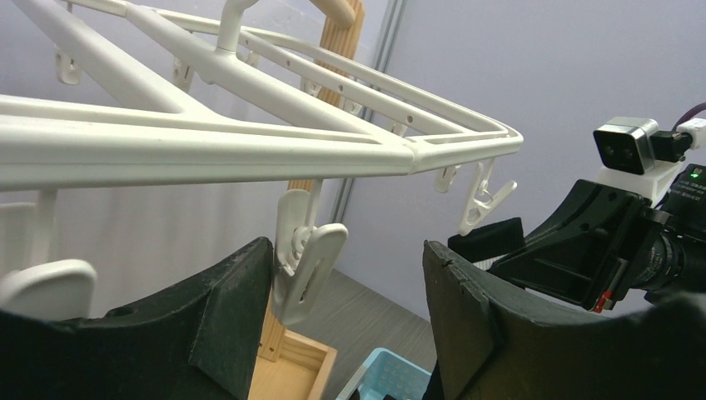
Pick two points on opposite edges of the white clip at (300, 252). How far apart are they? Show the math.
Actual size: about 2.3 cm
Endpoints: (275, 250), (337, 255)
Apparent size = sqrt((337 - 275)^2 + (255 - 250)^2) = 62 px
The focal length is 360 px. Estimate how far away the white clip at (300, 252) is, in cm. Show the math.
Depth = focal length * actual size / apparent size = 360 * 2.3 / 62 = 13.4 cm
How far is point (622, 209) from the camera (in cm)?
27.9
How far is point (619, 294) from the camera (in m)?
0.284
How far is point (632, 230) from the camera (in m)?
0.282
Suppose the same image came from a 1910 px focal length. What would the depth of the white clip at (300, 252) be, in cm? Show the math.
Depth = focal length * actual size / apparent size = 1910 * 2.3 / 62 = 70.9 cm
